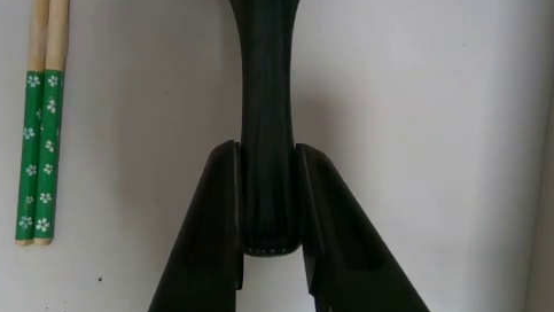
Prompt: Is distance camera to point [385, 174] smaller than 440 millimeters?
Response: yes

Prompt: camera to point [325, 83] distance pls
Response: approximately 178 millimeters

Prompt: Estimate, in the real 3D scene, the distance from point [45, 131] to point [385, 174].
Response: approximately 155 millimeters

